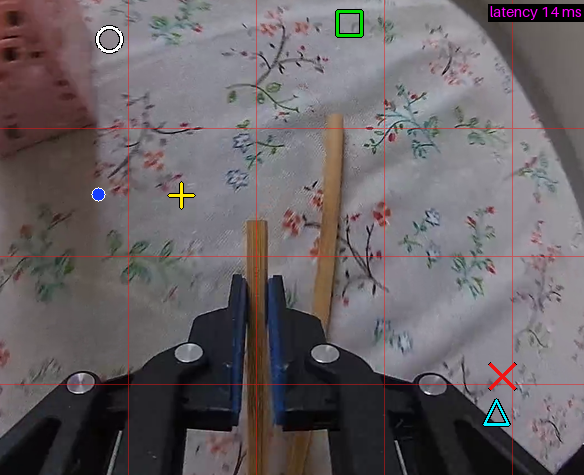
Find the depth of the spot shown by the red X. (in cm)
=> 13.5 cm
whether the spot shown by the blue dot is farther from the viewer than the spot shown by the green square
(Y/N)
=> N
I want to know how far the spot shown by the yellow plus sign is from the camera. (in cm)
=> 12.4 cm
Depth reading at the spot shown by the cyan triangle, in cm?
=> 13.2 cm
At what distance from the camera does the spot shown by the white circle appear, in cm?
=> 12.8 cm
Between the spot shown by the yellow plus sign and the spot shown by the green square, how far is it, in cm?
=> 12.2 cm
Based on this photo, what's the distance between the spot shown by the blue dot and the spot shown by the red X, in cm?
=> 19.7 cm
